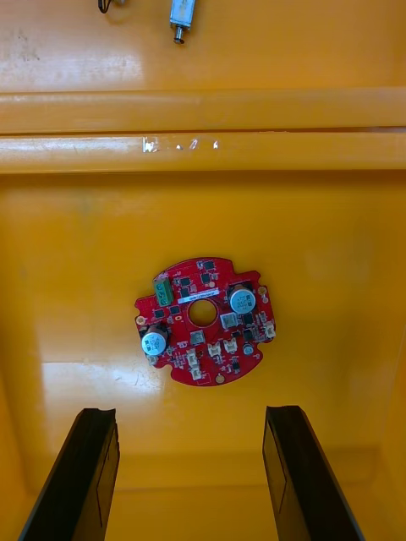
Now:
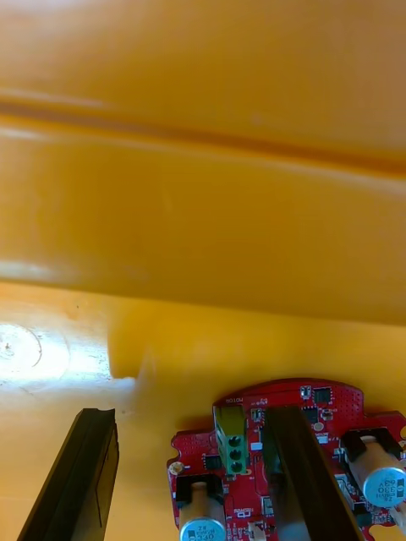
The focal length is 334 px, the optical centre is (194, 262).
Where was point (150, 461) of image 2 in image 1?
[128, 324]
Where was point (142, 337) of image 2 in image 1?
[109, 245]
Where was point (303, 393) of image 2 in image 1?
[198, 265]
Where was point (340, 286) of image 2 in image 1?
[202, 202]
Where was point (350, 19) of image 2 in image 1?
[168, 81]
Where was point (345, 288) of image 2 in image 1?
[204, 203]
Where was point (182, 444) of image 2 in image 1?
[140, 305]
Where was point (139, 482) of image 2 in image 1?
[124, 339]
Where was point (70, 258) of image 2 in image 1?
[68, 209]
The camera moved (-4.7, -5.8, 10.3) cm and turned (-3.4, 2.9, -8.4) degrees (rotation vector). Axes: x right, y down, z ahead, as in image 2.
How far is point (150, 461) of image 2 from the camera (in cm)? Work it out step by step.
Same point in image 1: (128, 324)
Lens distortion: small
Without the rotation = (128, 324) rotated by (3.4, -2.9, 8.4) degrees = (104, 293)
Shift in y = 293 - 461 = -168 px
Pixels from centre = 293 - 262 = 31 px
Depth = (focal length * move down - pixels from centre * move ahead) / shift = (334 * (-5.8) - 31 * 10.3) / (-168) = (-1937.2 - 319.3) / (-168) = -2256.5 / (-168) = 13.4 cm
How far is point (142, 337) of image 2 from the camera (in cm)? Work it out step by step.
Same point in image 1: (109, 245)
Lens distortion: small
Without the rotation = (109, 245) rotated by (3.4, -2.9, 8.4) degrees = (95, 211)
Shift in y = 211 - 337 = -126 px
Pixels from centre = 211 - 262 = -51 px
Depth = (focal length * move down - pixels from centre * move ahead) / shift = (334 * (-5.8) - (-51) * 10.3) / (-126) = (-1937.2 - (-525.3)) / (-126) = -1411.9 / (-126) = 11.2 cm
